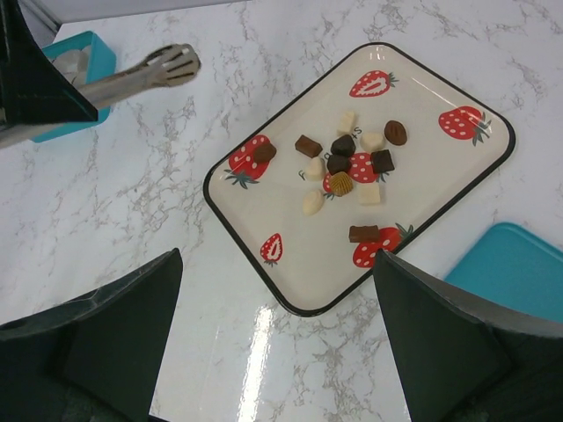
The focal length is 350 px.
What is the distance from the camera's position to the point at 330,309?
40.7 centimetres

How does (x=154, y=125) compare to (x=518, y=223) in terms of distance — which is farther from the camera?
(x=154, y=125)

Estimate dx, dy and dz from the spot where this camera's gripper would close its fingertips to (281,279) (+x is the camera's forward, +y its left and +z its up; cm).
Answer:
(28.5, -0.4, -6.4)

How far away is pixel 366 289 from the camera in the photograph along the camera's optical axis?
40.4 centimetres

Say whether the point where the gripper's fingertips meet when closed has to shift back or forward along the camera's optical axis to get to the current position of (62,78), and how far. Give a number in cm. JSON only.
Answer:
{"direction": "forward", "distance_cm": 15.2}

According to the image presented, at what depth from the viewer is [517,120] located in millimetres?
425

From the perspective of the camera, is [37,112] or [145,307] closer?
[145,307]

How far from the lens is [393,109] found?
1.561 feet

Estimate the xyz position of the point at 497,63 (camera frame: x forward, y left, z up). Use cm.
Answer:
(46.1, -29.5, 20.1)

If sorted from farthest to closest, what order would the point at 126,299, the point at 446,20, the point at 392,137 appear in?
1. the point at 446,20
2. the point at 392,137
3. the point at 126,299

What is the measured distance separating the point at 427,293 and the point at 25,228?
703mm

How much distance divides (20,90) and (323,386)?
40.5 cm

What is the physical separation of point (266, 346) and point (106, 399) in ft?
1.142

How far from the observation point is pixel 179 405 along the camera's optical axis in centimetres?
41.7

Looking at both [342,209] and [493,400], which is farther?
[342,209]

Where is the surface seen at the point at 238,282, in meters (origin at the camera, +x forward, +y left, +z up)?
(0.452, 0.054, -0.093)

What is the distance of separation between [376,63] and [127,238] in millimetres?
463

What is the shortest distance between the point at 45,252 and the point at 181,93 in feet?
1.166

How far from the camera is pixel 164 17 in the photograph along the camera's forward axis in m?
0.707

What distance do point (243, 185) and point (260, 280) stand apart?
141 millimetres

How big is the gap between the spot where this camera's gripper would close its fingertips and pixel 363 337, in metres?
0.284

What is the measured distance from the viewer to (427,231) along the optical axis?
0.407m

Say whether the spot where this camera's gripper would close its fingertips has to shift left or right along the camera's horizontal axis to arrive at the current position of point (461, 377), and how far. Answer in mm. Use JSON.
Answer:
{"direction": "right", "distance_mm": 44}

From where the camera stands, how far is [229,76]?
59.1 cm

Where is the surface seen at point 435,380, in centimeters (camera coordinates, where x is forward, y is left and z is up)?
(9.1, -4.2, -4.5)

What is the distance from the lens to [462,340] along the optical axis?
0.253 feet

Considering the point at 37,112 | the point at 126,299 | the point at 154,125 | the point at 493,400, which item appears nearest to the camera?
the point at 493,400
